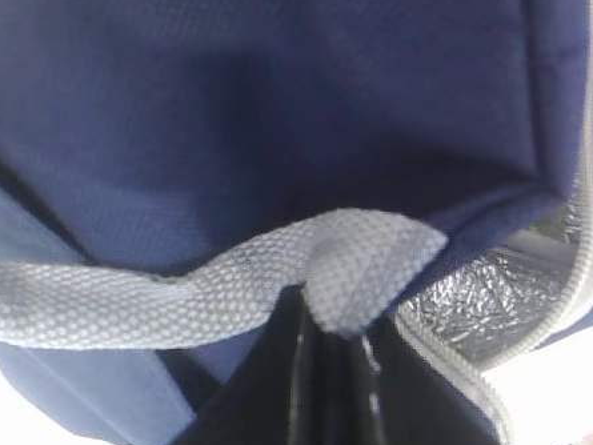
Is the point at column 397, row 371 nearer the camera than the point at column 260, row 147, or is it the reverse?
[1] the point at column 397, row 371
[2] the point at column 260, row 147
[1] the point at column 397, row 371
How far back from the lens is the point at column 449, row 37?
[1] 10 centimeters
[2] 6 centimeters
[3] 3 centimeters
[1] 10 centimeters
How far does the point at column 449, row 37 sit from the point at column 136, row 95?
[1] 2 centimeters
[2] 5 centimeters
[2] 5 centimeters
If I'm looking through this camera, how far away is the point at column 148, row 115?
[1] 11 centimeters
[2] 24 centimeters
[1] 11 centimeters
